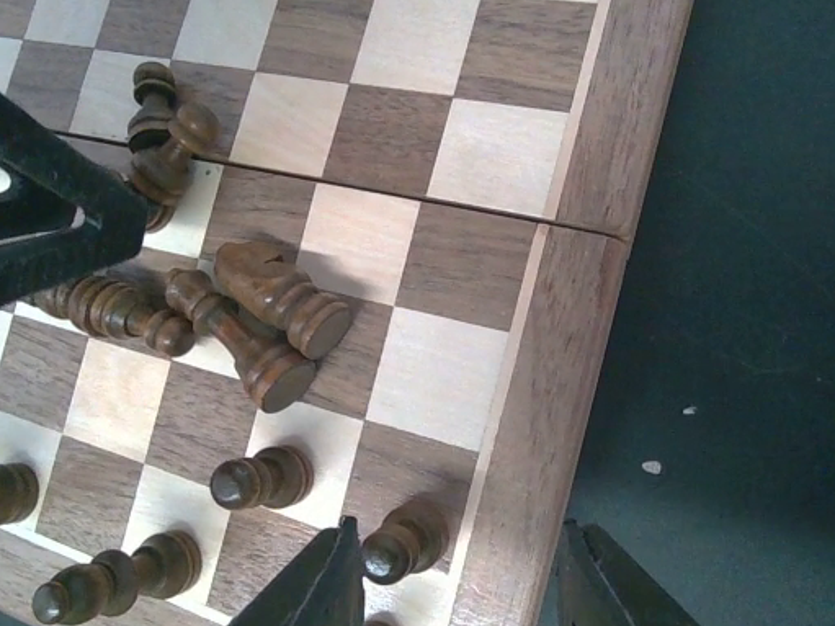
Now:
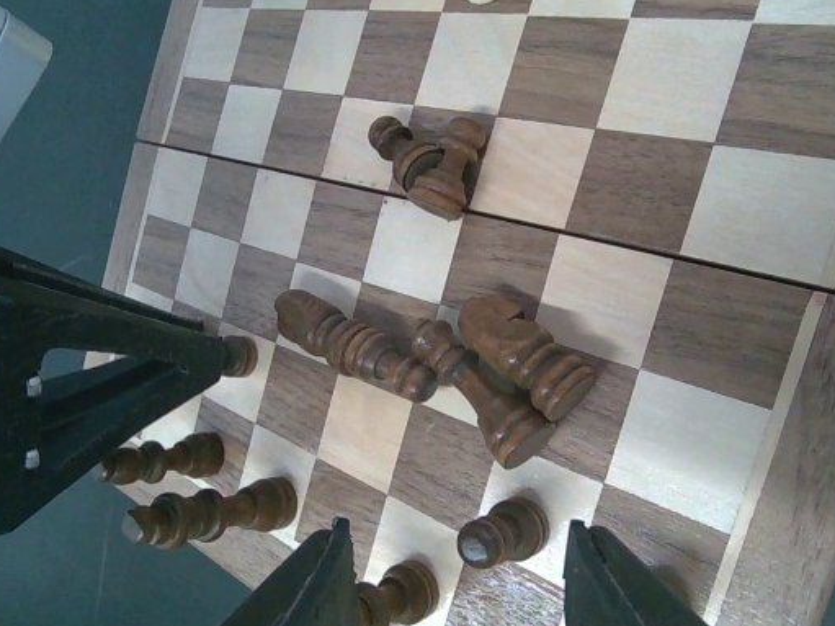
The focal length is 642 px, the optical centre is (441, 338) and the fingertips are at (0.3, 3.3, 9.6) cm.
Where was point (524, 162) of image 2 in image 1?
[283, 115]
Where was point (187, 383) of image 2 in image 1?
out of view
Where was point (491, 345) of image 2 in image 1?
[245, 285]
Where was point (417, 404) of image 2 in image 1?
[175, 362]
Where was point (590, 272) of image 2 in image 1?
[346, 217]
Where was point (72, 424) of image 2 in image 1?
out of view
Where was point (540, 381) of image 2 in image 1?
[294, 316]
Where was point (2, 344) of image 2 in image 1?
out of view
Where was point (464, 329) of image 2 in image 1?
[220, 273]
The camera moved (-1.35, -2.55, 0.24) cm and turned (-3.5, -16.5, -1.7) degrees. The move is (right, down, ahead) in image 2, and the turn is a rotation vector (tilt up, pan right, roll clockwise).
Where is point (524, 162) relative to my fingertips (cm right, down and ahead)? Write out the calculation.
Same point in image 1: (283, 115)
Lens distortion: small
Without the rotation = (283, 115) rotated by (3.5, 16.5, 1.7) degrees = (477, 75)
Disparity in y = 75 - 162 = -87 px
Pixels from centre = 75 - 338 = -263 px
Depth = (focal length * move down - pixels from centre * move ahead) / disparity = (642 * (-2.55) - (-263) * 0.24) / (-87) = (-1637.1 - (-63.12)) / (-87) = -1573.98 / (-87) = 18.1 cm
Right of the camera = (x - centre x) * depth / focal length = (524 - 441) * 18.1 / 642 = 2.3 cm
Down from the camera = (y - centre y) * depth / focal length = (162 - 338) * 18.1 / 642 = -5.0 cm
From the fingertips = (right, down, depth) - fingertips = (2.3, -5.0, 18.1) - (0.3, 3.3, 9.6) = (2.0, -8.3, 8.5) cm
Between the fingers? no
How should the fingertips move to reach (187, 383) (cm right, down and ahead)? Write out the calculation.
Same point in image 1: out of view, so can't triangulate
Depth by eye ≈ 20.3 cm
Right of the camera = (x - centre x) * depth / focal length = (187 - 441) * 20.3 / 642 = -8.0 cm
Down from the camera = (y - centre y) * depth / focal length = (383 - 338) * 20.3 / 642 = 1.4 cm
From the fingertips = (right, down, depth) - fingertips = (-8.0, 1.4, 20.3) - (0.3, 3.3, 9.6) = (-8.3, -1.9, 10.7) cm
Between the fingers? no
